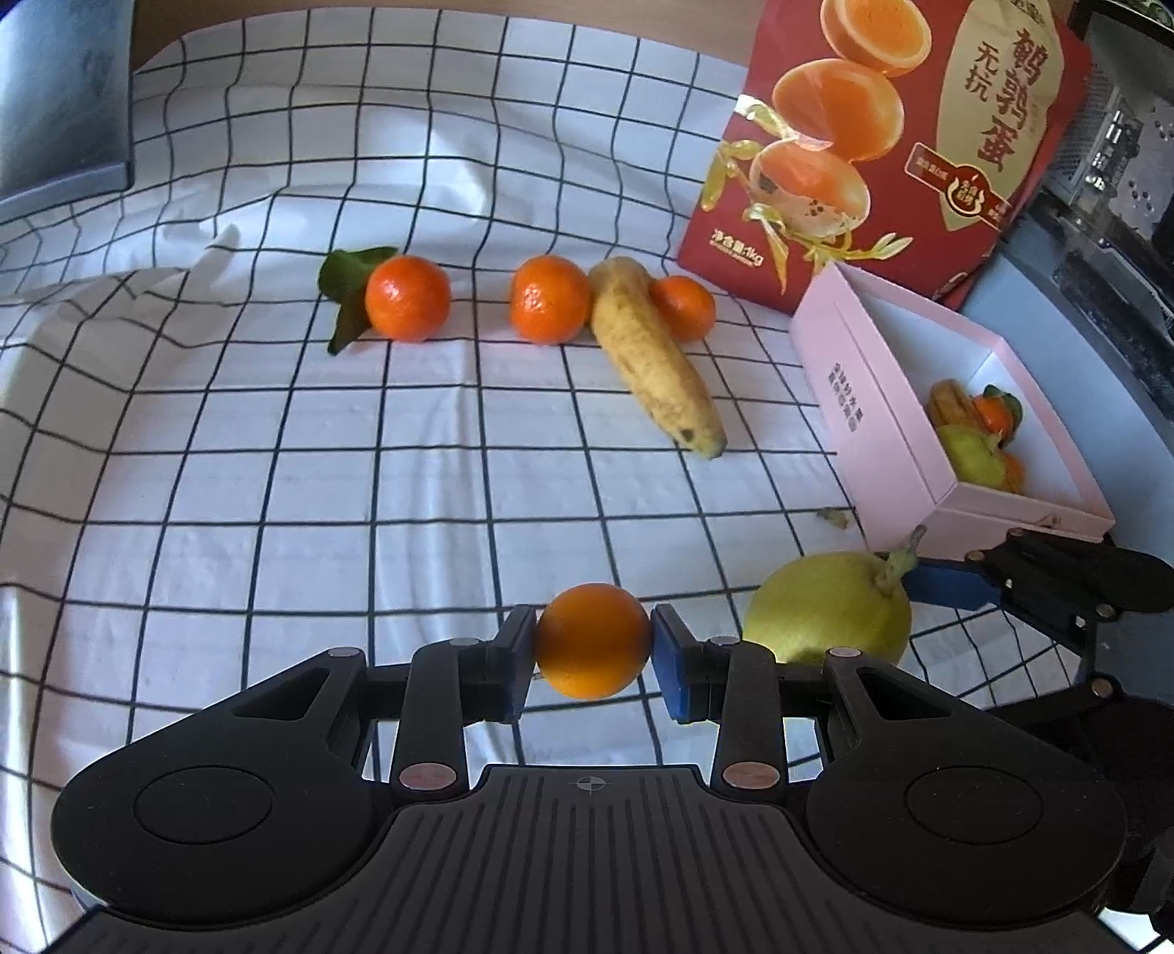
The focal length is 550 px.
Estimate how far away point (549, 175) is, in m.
0.325
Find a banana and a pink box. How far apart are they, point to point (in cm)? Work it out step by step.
Banana: at (625, 323), depth ≈ 26.6 cm
Pink box: at (874, 346), depth ≈ 26.9 cm
Offset in the image plane ≈ 14.0 cm
Depth offset = 26.9 − 26.6 = 0.3 cm
Distance = √(offset in the image plane² + depth offset²) = √(14.0² + 0.3²) = 14.0 cm
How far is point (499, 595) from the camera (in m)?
0.200
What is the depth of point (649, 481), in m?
0.252
